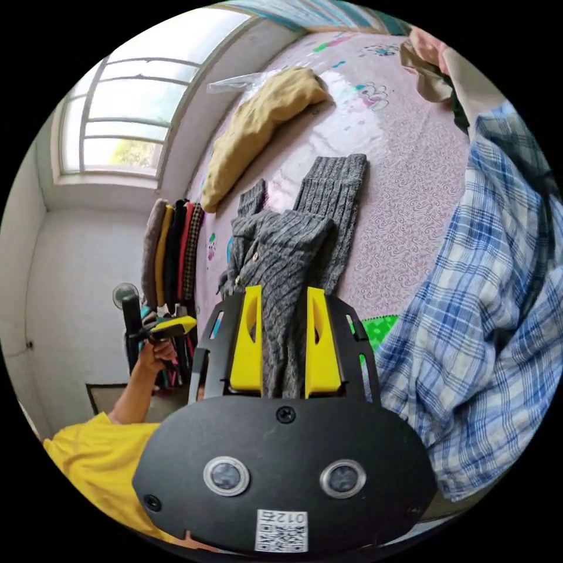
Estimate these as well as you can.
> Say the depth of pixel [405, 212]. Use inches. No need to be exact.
6 in
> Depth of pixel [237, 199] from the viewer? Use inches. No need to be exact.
20 in
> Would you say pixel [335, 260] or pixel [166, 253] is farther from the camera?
pixel [166, 253]
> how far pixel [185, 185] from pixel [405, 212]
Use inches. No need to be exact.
98 in
